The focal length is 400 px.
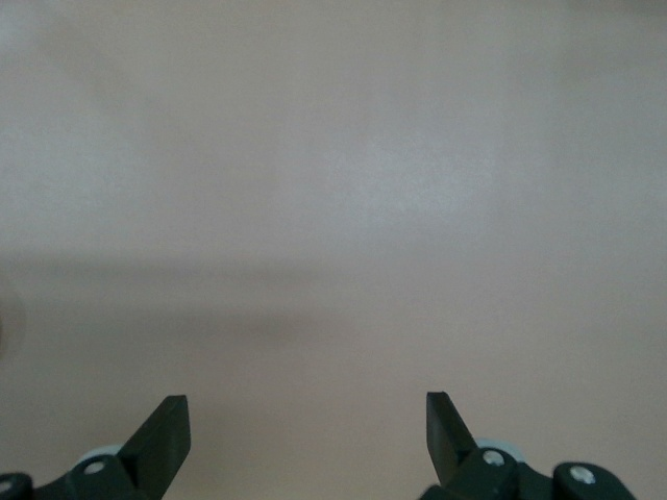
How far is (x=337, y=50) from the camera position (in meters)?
0.596

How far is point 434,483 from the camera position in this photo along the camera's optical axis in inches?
25.72

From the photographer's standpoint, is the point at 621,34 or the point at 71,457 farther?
the point at 71,457

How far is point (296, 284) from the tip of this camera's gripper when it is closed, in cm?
46.7

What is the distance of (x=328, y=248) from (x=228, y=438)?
349mm

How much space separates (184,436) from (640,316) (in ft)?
2.339

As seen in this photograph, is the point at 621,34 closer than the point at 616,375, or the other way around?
the point at 621,34

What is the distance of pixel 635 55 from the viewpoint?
0.592 metres

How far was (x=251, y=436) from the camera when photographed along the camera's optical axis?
65.0 cm

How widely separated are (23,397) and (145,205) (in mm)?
374

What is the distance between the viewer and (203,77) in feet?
1.973

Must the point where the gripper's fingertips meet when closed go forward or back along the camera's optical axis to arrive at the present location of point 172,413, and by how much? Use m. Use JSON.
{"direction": "back", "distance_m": 0.023}

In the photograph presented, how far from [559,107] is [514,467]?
2.089 ft

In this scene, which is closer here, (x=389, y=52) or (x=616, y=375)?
(x=389, y=52)

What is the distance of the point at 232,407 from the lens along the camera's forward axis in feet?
2.119

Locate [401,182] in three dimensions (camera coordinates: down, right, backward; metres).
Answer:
(-0.105, 0.100, -0.612)

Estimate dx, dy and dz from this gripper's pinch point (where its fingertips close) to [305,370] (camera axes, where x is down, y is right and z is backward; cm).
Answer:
(12.9, -3.7, -47.6)

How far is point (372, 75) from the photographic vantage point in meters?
0.599

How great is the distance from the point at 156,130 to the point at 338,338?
0.423 metres

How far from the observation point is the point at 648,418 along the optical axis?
640 millimetres

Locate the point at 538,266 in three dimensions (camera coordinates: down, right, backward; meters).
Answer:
(0.022, 0.313, -0.621)

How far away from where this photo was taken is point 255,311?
632mm

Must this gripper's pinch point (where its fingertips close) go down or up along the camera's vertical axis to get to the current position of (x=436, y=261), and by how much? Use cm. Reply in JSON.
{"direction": "up", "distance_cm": 4.4}

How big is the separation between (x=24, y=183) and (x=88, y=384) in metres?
0.331

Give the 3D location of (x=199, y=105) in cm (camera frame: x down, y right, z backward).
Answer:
(-22.0, -20.6, -60.5)
